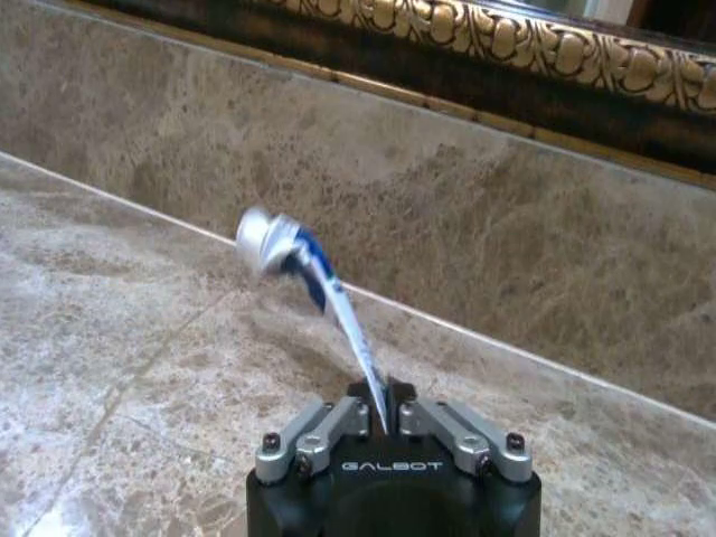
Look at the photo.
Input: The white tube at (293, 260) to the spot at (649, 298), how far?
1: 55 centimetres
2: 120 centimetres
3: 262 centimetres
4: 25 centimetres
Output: 4
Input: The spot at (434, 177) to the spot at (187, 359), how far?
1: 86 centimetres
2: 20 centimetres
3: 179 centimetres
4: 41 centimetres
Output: 2
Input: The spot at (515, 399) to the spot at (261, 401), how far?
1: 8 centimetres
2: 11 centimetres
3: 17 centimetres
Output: 3
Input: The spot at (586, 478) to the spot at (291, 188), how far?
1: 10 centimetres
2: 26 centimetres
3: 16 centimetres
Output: 2
